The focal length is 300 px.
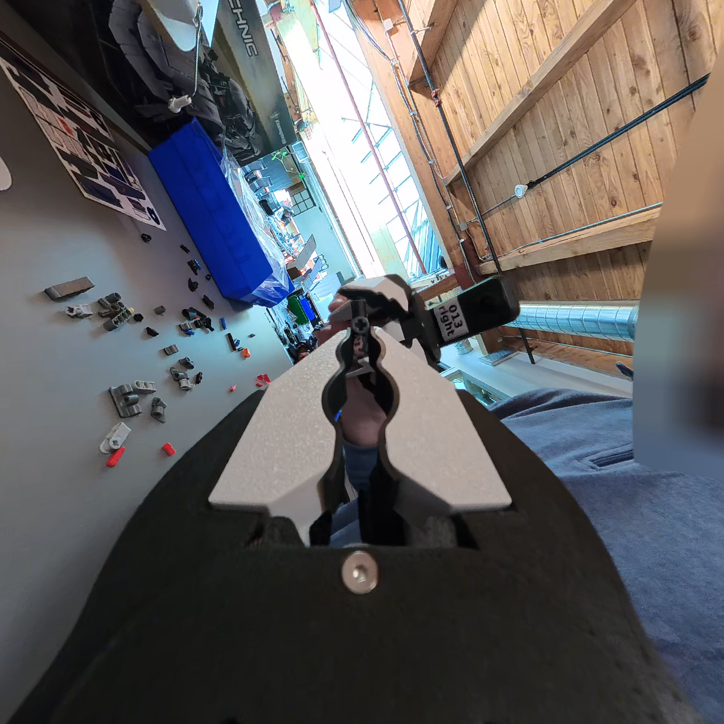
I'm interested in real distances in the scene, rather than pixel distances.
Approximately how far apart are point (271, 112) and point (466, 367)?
4360 mm

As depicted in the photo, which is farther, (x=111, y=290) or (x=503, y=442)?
(x=111, y=290)

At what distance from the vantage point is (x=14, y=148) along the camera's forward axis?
0.241m

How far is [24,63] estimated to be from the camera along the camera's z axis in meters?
0.304

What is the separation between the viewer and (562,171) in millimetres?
2656

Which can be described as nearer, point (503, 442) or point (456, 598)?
point (456, 598)

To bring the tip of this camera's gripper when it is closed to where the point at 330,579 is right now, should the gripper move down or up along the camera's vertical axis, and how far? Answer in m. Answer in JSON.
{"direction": "down", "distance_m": 0.050}

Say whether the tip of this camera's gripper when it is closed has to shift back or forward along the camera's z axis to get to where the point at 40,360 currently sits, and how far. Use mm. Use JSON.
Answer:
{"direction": "forward", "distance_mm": 31}

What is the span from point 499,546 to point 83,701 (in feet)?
0.207

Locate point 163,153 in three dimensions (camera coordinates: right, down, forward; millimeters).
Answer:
(-332, -348, 507)

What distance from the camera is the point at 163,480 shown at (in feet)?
0.222

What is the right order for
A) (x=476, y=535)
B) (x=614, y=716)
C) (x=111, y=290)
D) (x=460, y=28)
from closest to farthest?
(x=614, y=716)
(x=476, y=535)
(x=111, y=290)
(x=460, y=28)

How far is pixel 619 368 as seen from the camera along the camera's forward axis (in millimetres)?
2564

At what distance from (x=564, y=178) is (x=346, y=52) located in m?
4.103

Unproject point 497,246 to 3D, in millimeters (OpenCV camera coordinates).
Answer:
(1821, -1553, 4068)

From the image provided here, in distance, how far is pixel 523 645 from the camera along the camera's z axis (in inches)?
1.65

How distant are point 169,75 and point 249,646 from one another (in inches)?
26.91

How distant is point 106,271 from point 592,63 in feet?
10.474

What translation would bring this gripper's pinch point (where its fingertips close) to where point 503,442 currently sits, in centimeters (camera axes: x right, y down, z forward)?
(3.6, 3.6, -7.5)

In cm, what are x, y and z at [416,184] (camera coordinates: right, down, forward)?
(73.9, -240.6, 411.9)

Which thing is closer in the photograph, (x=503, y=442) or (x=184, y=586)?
(x=184, y=586)

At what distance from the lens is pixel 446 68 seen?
342.0 cm

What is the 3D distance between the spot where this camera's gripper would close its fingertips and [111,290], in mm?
257

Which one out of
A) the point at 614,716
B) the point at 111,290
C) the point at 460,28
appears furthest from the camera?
the point at 460,28

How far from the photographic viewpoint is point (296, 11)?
4.880 metres

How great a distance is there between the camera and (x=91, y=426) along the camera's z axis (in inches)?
7.59

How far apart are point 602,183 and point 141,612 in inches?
131.99
